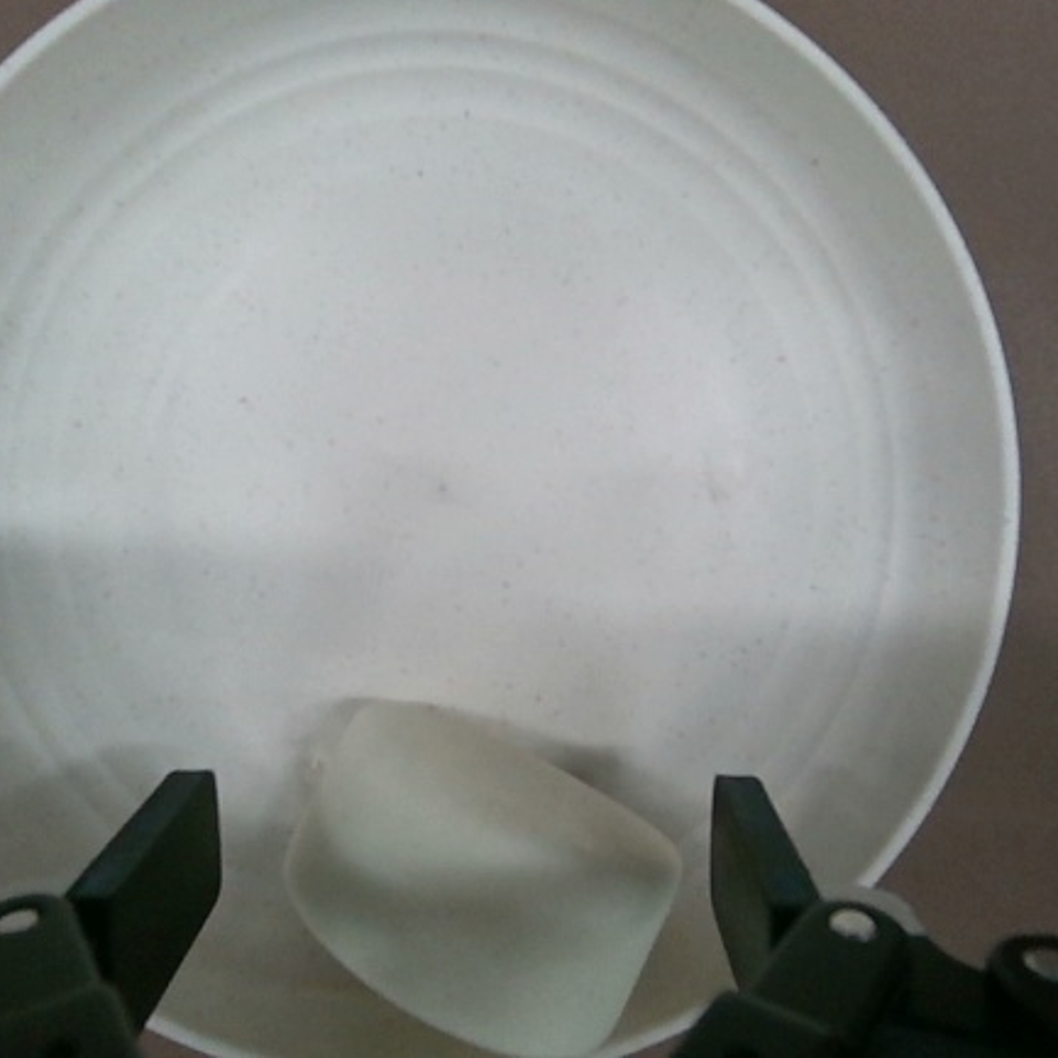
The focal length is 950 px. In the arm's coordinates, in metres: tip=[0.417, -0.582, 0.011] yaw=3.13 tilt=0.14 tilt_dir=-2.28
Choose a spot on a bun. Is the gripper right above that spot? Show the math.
Bun: pixel (482, 871)
Spot straight below the gripper: (463, 840)
Error right in the image ≈ 0.002 m
Error up in the image ≈ 0.002 m
Image right, in the arm's axes = (cos(yaw), sin(yaw)) = (cos(3.13), sin(3.13)) = (-1.000, 0.012)
Image up, in the arm's axes = (-sin(yaw), cos(yaw)) = (-0.012, -1.000)
Move = error right × image right + error up × image up = 0.002 × (-1.000, 0.012) + 0.002 × (-0.012, -1.000) = (-0.002, -0.002) m
Target = tip + move = (0.417, -0.582) + (-0.002, -0.002) = (0.415, -0.584) m
Distance to move = √((-0.002)² + (-0.002)²) = 0.003 m
Lined up (within 0.02 m)? 0.003 < 0.02, so yes
